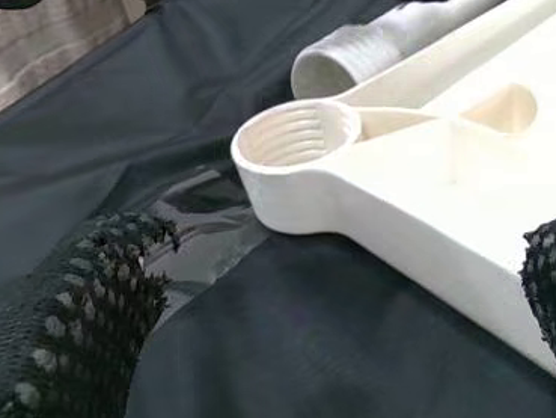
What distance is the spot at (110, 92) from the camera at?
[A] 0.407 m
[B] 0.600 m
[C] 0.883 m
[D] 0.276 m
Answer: A
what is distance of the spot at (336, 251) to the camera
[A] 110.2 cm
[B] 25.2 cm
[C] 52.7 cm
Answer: B
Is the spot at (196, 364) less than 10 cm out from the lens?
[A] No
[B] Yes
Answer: A
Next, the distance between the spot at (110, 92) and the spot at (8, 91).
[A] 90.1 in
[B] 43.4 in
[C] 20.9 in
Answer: C
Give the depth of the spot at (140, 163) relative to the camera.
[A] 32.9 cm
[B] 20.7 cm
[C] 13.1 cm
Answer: A
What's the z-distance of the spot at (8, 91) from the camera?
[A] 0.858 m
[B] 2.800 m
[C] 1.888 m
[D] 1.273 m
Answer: A
